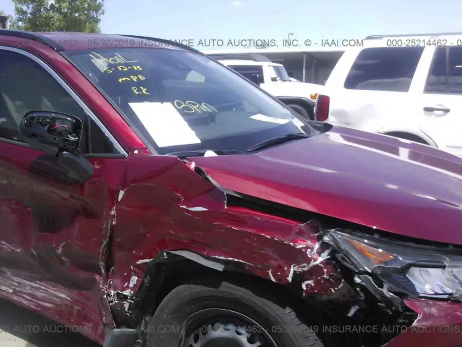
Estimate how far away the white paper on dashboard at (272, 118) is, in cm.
347.8
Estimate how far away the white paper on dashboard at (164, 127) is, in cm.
288.1
